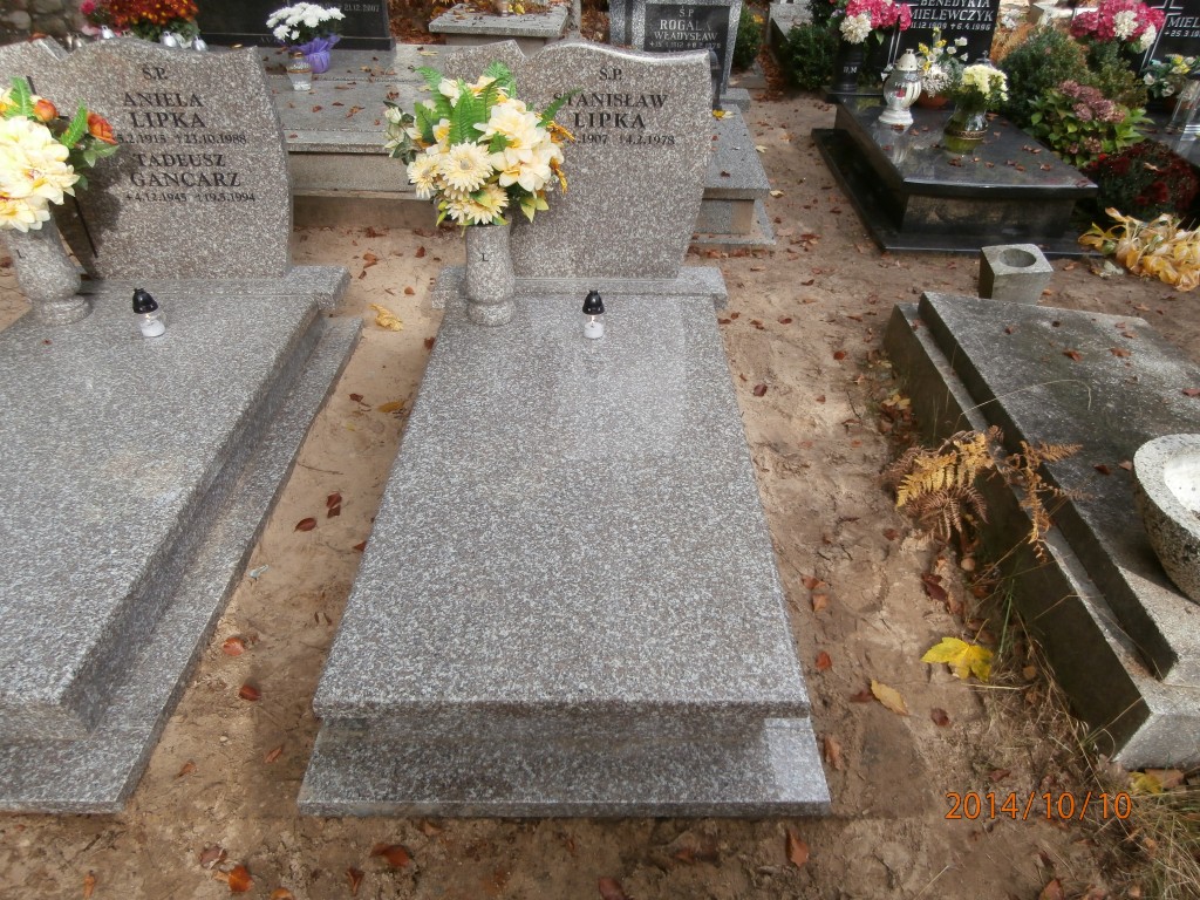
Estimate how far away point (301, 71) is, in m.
4.152
